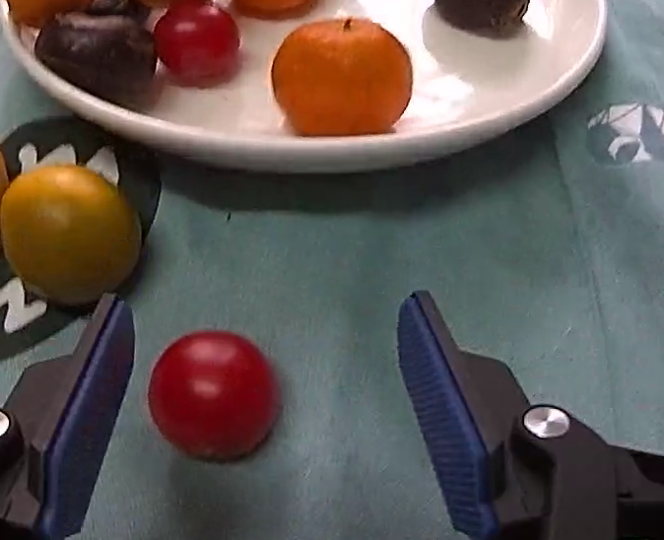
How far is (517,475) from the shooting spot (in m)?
0.079

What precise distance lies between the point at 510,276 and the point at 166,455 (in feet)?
0.354

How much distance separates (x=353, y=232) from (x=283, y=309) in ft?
0.109

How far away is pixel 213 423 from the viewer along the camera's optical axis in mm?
129

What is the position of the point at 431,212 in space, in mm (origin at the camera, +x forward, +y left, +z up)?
(187, -31, 17)

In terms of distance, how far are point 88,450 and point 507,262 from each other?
131 millimetres

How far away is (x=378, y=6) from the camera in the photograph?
243mm

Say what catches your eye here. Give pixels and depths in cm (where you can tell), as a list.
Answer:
- yellow-green fruit (69, 232): 14.5 cm
- red tomato (214, 394): 12.9 cm
- white plate (555, 61)

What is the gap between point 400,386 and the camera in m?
0.155

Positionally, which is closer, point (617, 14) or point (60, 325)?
point (60, 325)

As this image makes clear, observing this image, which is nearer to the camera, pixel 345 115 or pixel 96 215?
pixel 96 215

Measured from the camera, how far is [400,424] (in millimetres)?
150

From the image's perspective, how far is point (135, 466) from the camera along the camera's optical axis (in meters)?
0.140

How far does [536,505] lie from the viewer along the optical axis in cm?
7.4

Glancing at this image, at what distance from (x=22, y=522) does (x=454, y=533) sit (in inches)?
3.99

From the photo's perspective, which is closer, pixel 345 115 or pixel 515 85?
pixel 345 115

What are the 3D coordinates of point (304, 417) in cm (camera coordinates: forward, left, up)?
(14.9, 0.6, -3.7)

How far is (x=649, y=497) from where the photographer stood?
0.245 ft
